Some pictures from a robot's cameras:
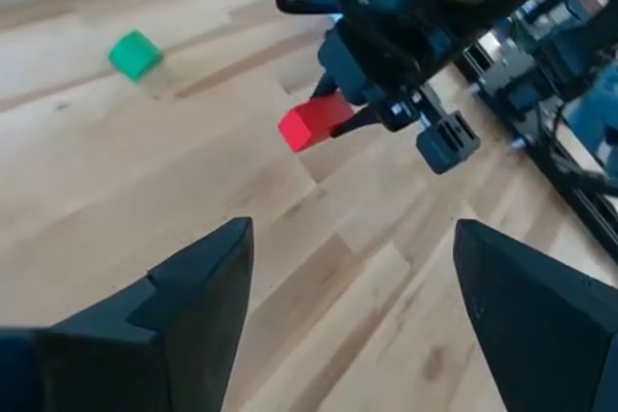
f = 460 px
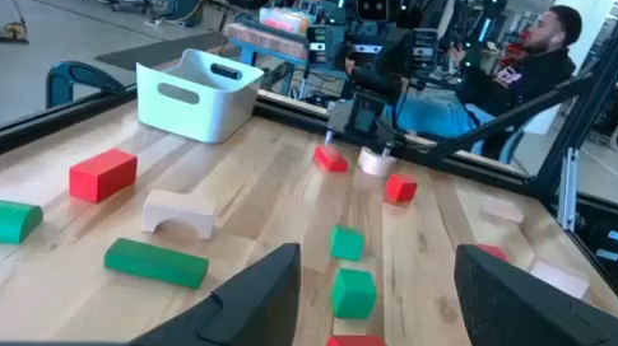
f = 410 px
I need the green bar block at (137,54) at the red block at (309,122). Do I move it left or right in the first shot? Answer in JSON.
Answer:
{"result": "right"}
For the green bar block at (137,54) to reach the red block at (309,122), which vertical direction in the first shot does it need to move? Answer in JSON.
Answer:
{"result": "down"}
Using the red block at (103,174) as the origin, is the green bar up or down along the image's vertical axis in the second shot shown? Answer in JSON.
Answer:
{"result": "down"}
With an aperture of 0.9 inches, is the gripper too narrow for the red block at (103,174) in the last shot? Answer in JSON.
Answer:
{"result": true}
